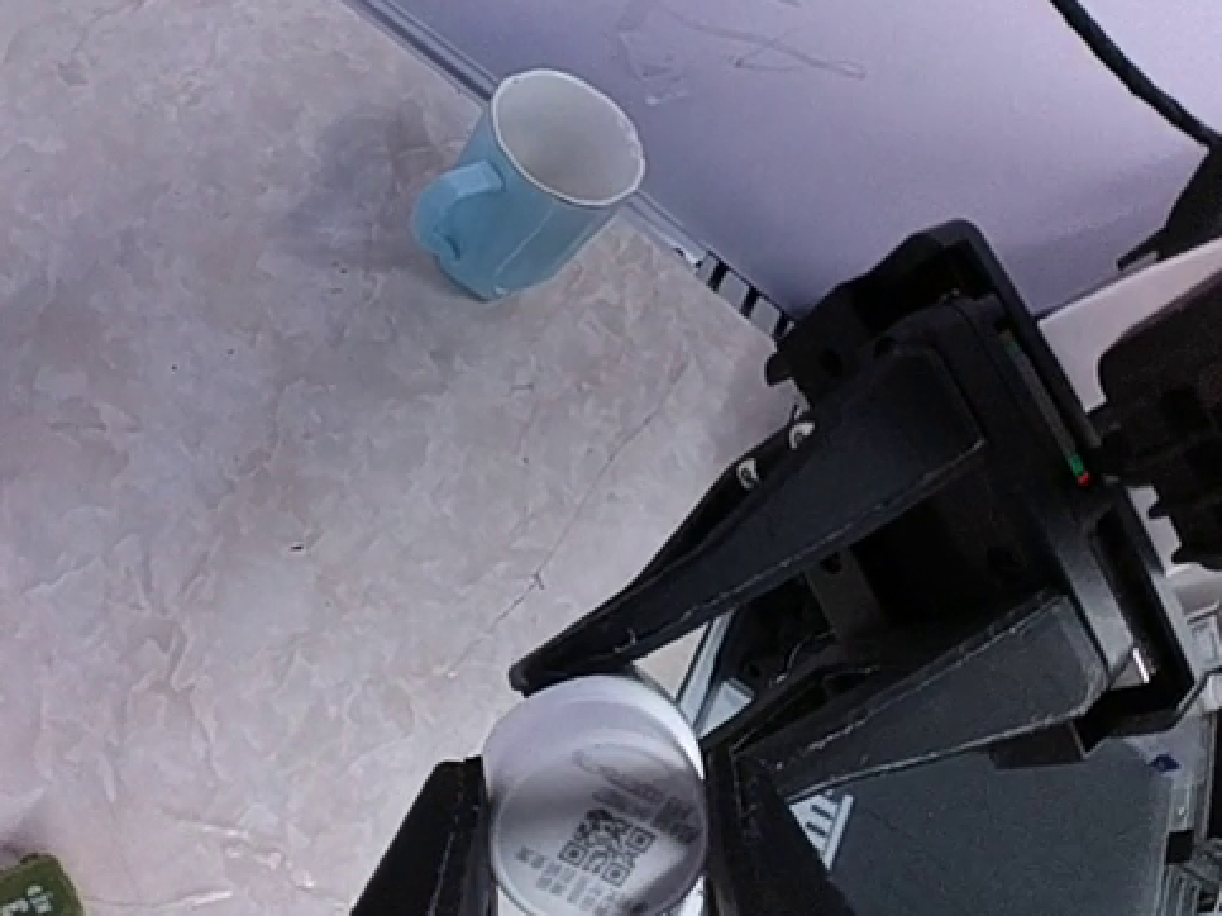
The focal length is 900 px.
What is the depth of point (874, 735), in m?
0.114
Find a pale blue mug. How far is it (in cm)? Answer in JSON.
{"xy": [494, 229], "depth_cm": 42.9}
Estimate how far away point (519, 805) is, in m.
0.084
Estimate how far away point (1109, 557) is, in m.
0.132
